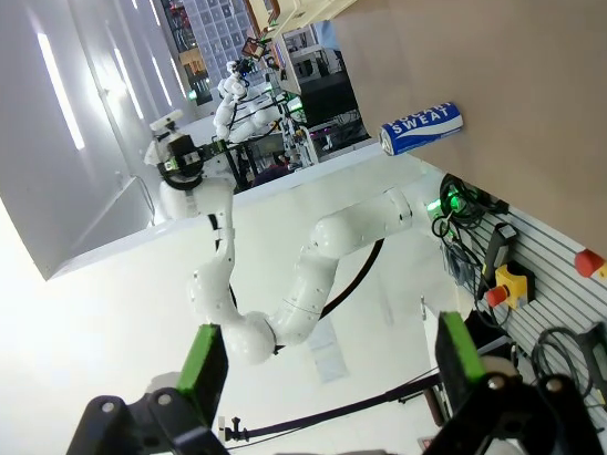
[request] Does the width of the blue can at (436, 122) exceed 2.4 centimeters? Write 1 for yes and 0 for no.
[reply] 1
